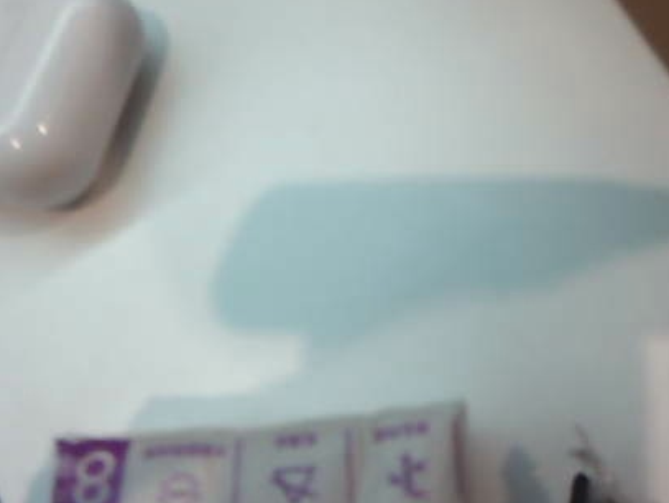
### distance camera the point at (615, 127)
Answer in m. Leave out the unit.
0.129

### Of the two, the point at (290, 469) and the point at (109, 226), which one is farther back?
point at (109, 226)

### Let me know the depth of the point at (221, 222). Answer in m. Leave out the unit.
0.131

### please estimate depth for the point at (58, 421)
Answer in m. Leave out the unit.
0.124

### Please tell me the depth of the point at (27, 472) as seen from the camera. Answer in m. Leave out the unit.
0.122

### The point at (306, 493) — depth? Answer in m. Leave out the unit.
0.086

